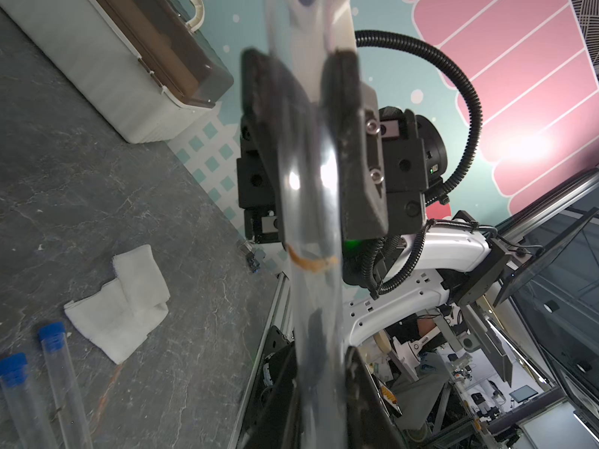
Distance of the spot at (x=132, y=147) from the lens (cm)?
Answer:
51.1 cm.
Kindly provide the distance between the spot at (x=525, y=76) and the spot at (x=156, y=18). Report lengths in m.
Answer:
0.794 m.
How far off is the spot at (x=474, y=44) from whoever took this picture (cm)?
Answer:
54.5 cm.
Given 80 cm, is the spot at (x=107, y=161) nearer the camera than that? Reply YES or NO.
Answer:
YES.
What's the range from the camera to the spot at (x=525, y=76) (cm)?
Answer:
55.0 cm.
